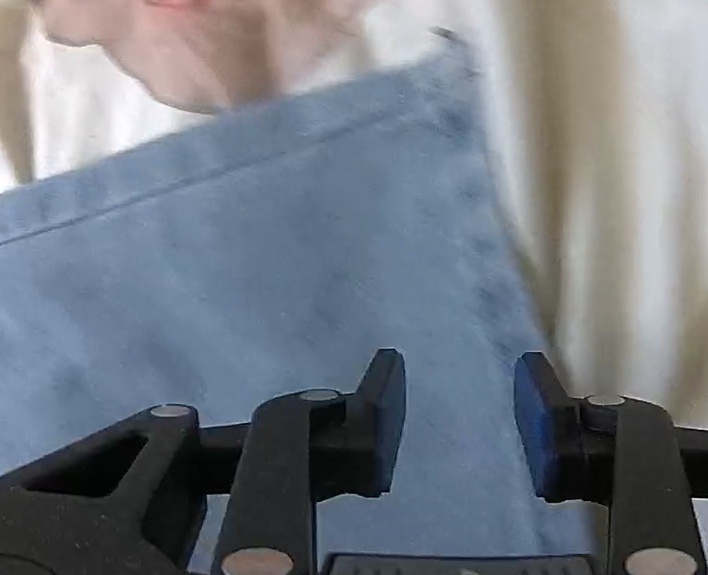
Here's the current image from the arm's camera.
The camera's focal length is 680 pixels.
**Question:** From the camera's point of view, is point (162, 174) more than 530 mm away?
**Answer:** No

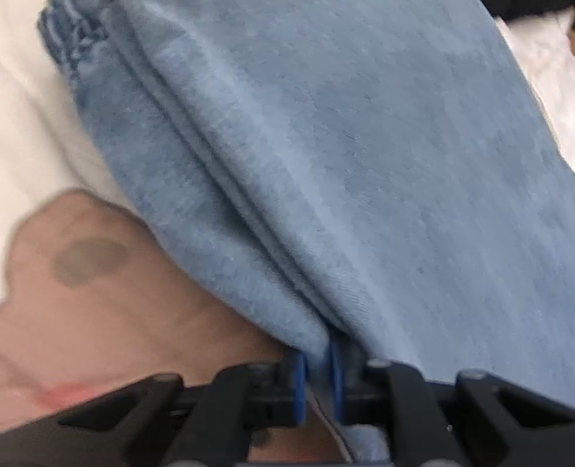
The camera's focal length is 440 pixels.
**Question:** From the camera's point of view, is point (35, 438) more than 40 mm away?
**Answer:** Yes

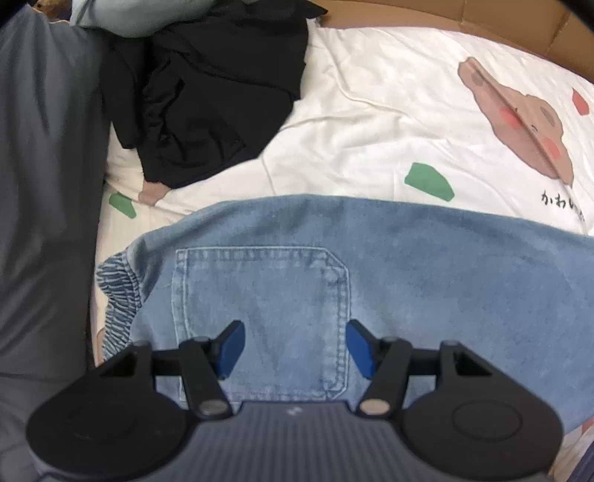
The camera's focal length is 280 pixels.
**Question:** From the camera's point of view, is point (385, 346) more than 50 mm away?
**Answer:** Yes

